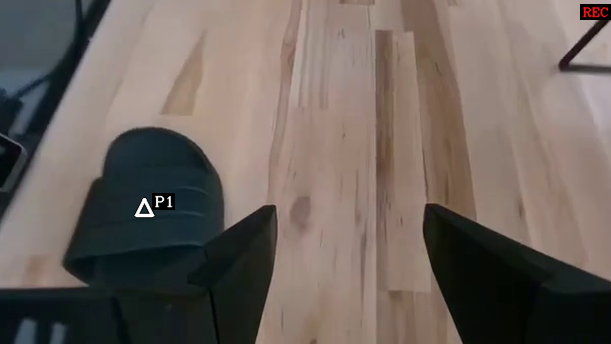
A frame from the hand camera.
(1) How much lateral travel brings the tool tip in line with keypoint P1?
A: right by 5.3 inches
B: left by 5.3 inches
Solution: B
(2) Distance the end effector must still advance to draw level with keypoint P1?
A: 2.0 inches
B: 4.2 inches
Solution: B
